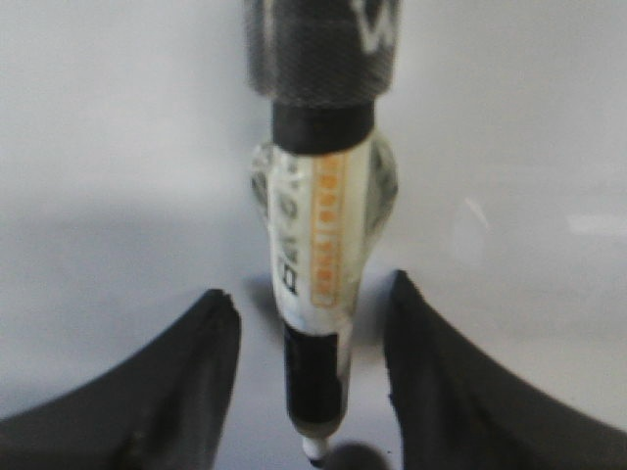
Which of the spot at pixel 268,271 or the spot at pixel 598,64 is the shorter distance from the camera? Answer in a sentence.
The nearer one is the spot at pixel 598,64.
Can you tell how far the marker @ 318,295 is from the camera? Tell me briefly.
Estimated at 9.4 cm.
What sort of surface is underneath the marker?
The marker is on a smooth, pale, slightly shiny surface.
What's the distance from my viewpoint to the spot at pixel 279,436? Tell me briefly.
Maybe 16.5 cm.
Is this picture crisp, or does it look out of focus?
Blurry and low-resolution
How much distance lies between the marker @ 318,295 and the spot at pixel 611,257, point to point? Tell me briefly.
approx 6.9 cm
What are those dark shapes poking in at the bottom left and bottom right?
They look like the black fingertips of the gripper.
